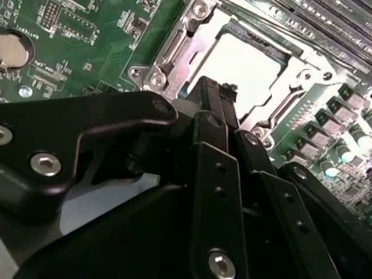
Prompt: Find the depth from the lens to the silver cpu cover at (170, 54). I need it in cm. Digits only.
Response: 18.4

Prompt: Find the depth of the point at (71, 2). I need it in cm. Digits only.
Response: 17.7

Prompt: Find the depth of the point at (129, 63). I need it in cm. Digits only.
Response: 19.5

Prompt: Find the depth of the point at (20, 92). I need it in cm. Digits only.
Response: 20.6

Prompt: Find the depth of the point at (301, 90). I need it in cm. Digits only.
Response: 19.5

